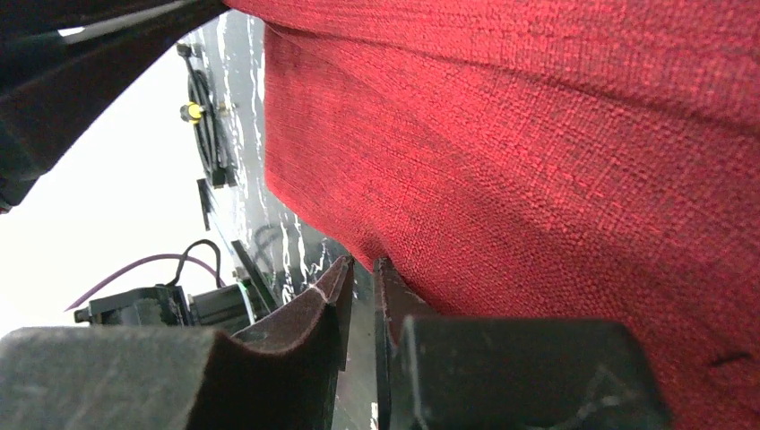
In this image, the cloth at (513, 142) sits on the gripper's right.
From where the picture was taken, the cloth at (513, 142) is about 82 millimetres away.
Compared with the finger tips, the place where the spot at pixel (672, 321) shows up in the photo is lower.
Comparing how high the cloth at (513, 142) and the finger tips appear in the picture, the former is higher.
